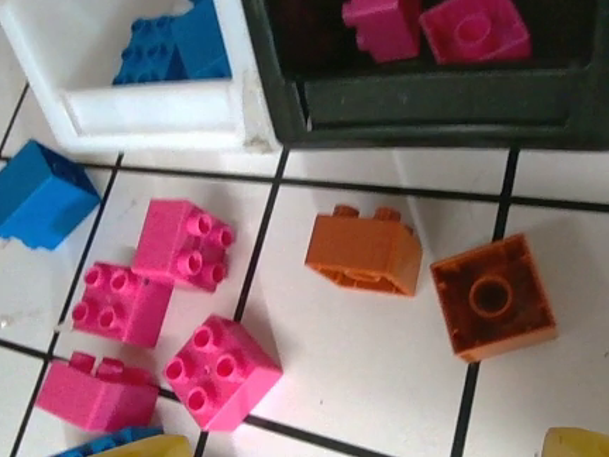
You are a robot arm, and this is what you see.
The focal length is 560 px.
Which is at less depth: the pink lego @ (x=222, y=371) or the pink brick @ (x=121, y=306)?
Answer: the pink lego
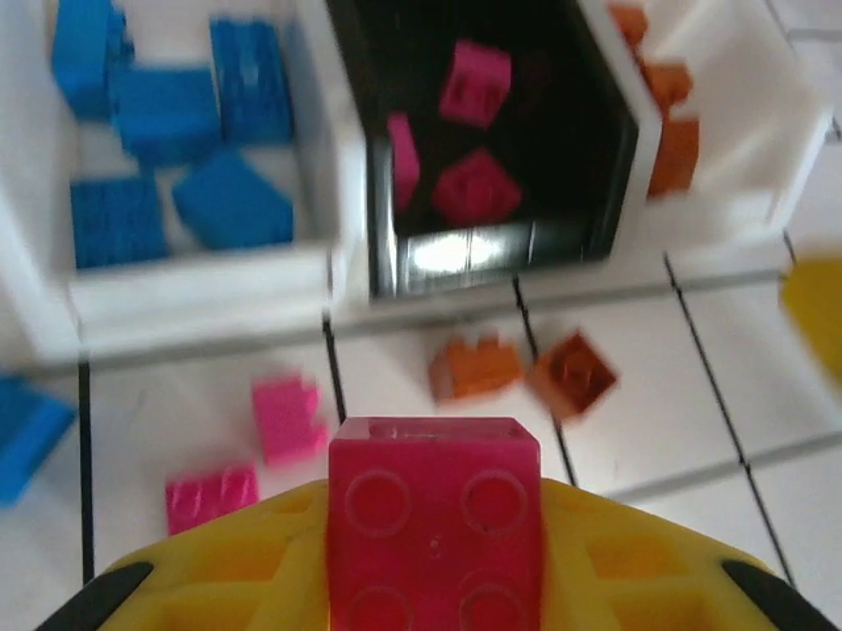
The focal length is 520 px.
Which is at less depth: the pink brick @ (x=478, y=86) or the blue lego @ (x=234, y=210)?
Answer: the blue lego
